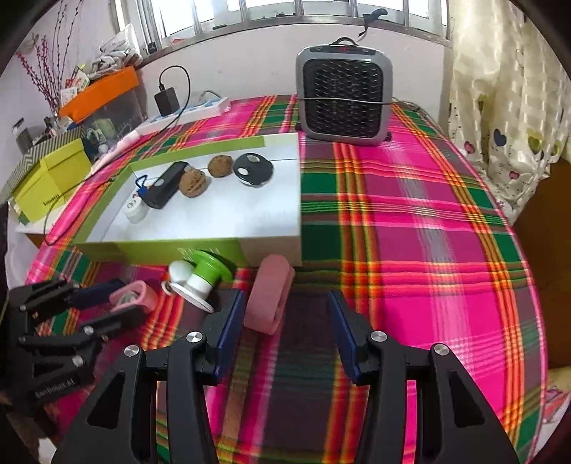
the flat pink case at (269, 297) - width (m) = 0.023
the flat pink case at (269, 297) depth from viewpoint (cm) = 12.3
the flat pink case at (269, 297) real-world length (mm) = 49
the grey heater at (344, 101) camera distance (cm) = 21.1
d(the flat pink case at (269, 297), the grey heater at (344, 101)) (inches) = 8.9
